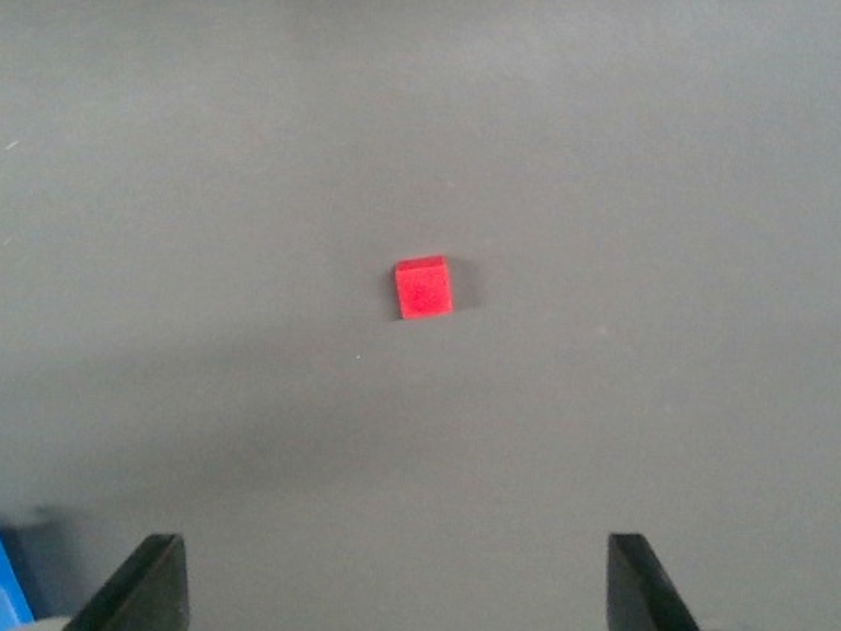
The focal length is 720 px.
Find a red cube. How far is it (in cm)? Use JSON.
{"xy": [422, 277], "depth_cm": 51.8}
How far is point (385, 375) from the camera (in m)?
0.563
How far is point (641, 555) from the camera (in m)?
0.137
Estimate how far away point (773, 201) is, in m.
0.538
